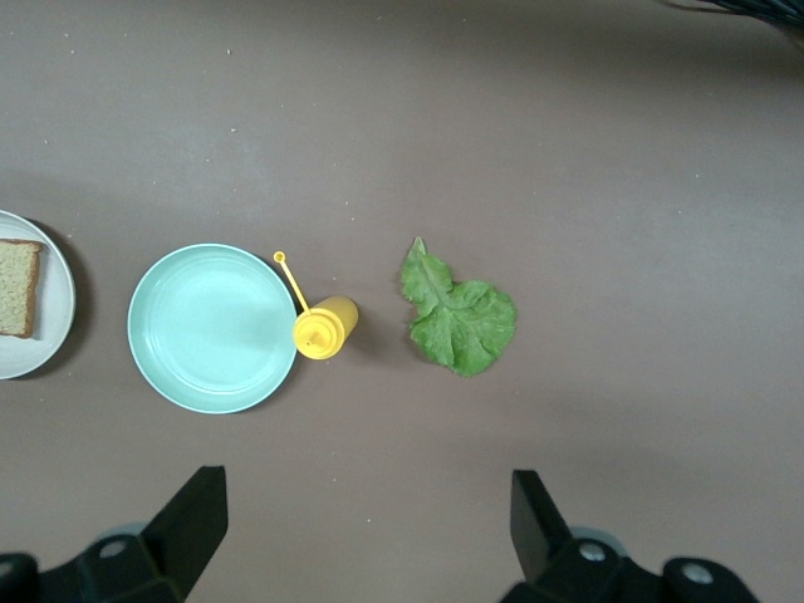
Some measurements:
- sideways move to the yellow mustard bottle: Left: 0.058 m.
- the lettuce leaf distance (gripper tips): 0.414 m.
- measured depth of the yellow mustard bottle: 0.429 m.
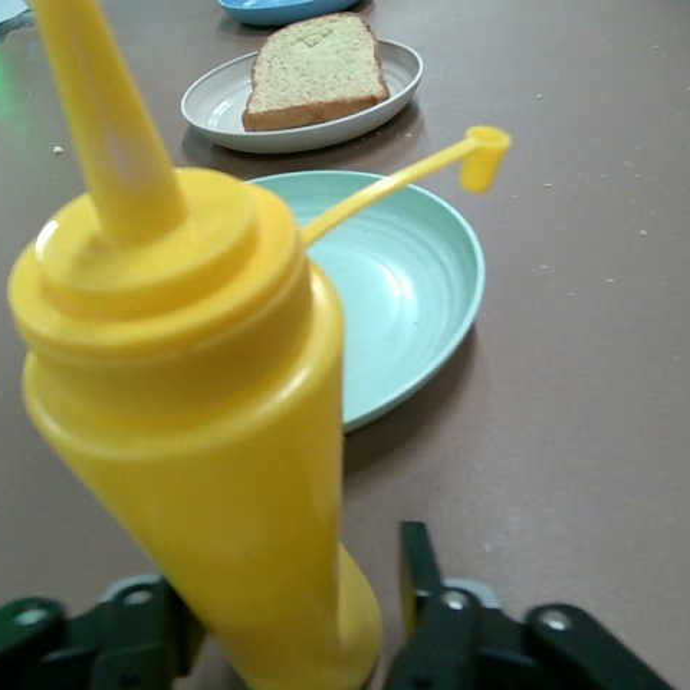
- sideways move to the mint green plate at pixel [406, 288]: Right: 0.039 m.
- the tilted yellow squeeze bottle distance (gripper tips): 0.115 m.
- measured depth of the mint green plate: 0.277 m.
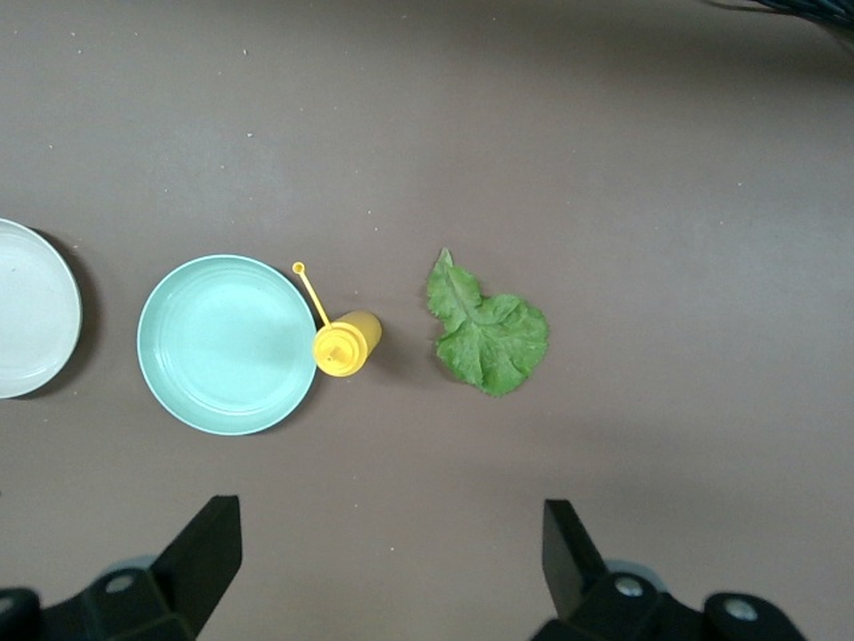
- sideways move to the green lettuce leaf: Right: 0.079 m.
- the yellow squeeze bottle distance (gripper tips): 0.278 m.
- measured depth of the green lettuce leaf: 0.571 m.
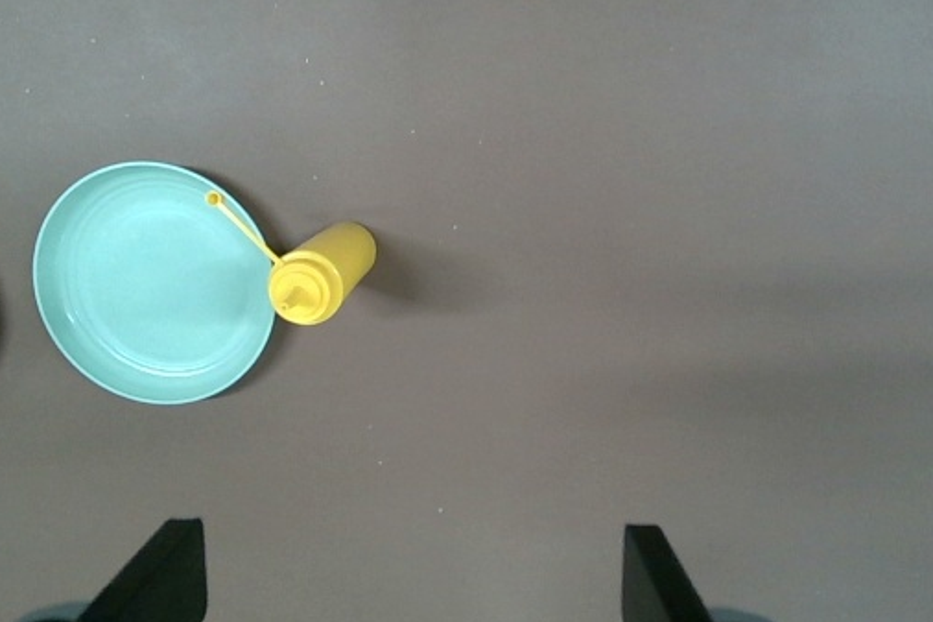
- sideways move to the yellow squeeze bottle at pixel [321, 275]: Left: 0.074 m.
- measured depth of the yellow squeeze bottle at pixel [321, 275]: 0.430 m.
